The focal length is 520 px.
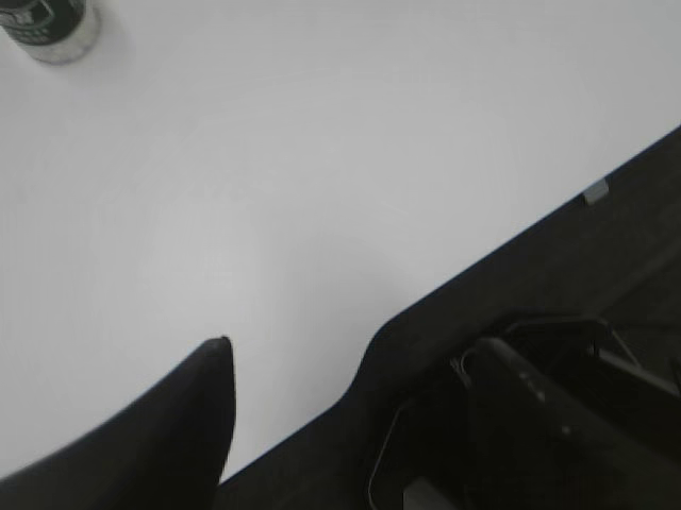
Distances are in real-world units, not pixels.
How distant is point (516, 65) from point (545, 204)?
4.32 inches

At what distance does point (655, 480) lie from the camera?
67 mm

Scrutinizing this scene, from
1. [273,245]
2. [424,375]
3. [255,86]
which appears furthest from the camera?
[424,375]

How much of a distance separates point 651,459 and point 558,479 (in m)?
0.013

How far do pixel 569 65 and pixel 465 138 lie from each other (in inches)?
4.00

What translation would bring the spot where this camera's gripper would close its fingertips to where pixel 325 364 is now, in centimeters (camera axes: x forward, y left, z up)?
(21.6, 1.3, -4.8)

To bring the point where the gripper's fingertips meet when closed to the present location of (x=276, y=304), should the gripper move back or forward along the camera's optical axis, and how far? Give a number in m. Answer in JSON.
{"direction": "forward", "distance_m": 0.225}

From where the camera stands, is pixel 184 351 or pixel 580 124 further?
pixel 580 124

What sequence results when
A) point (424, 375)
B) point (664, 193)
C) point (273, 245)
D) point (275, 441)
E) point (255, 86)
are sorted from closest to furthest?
point (275, 441)
point (273, 245)
point (255, 86)
point (424, 375)
point (664, 193)

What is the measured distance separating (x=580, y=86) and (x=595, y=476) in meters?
0.382

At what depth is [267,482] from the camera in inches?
36.92

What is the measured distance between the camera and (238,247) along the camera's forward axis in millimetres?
354

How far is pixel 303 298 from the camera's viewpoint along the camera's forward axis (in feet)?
1.135

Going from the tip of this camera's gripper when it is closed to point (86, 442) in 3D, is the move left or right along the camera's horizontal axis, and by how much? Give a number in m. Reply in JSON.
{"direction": "left", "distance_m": 0.040}

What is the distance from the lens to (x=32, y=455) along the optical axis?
316 millimetres

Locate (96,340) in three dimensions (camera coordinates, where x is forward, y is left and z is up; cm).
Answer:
(33.5, 15.5, -6.7)

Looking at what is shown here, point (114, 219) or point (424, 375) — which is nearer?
point (114, 219)

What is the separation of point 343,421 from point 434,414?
170 mm

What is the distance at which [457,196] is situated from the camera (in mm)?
368

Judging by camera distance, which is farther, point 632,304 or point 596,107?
point 632,304

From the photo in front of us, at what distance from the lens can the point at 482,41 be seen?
0.399 meters

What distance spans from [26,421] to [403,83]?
1.099 ft

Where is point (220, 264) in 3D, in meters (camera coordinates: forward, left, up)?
(0.350, 0.080, -0.019)

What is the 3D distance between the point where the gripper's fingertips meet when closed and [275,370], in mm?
224

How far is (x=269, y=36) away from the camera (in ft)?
1.292

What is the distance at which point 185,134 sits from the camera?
1.223ft

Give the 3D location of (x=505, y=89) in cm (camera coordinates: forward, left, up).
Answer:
(39.0, -12.3, 10.8)
